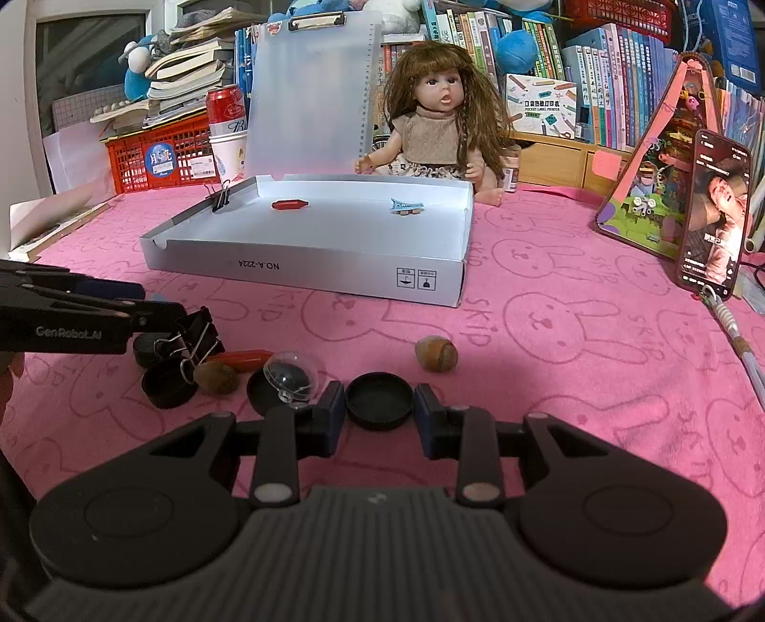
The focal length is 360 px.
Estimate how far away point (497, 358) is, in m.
0.201
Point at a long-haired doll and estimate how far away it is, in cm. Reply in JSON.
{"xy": [447, 117], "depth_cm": 43.9}
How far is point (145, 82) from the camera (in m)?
0.551
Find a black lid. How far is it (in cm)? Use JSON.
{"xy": [378, 400], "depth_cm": 15.7}
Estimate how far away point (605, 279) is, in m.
0.279
